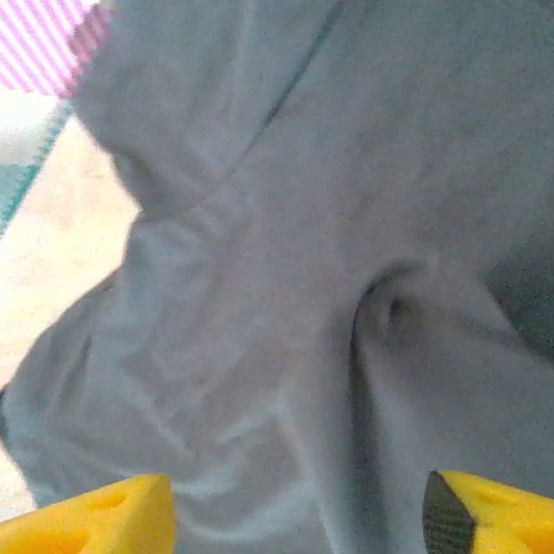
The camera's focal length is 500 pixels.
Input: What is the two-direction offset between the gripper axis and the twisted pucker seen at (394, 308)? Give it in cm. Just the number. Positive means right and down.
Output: (4.3, 3.1)
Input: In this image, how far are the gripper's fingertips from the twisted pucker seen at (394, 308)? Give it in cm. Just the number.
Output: 15.3
